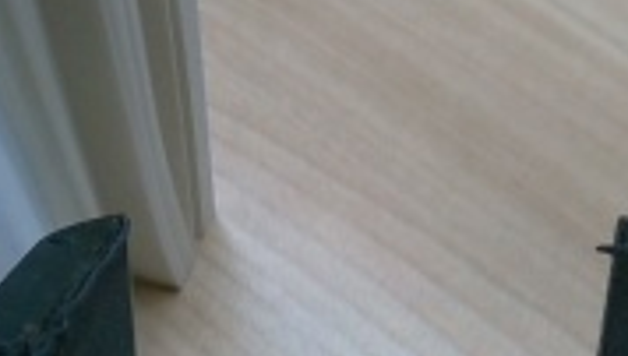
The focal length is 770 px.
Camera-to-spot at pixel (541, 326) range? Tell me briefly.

The spot at pixel (541, 326) sits 0.168 metres from the camera.

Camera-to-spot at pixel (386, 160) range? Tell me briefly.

The spot at pixel (386, 160) sits 0.190 metres from the camera.

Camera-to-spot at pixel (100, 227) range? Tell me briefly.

The spot at pixel (100, 227) sits 0.095 metres from the camera.

